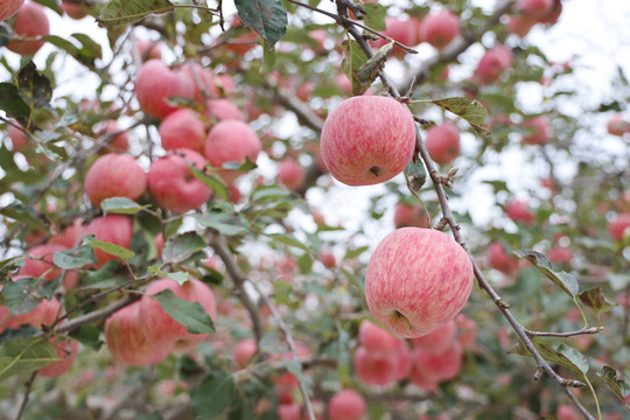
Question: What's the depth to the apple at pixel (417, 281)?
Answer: approximately 501 mm

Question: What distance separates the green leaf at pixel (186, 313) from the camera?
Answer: approximately 630 mm

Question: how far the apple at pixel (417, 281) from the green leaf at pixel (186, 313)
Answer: approximately 251 mm

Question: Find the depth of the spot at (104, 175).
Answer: approximately 742 mm

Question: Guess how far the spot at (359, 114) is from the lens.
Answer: approximately 523 mm

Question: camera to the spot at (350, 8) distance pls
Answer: approximately 574 mm

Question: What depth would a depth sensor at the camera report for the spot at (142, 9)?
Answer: approximately 546 mm

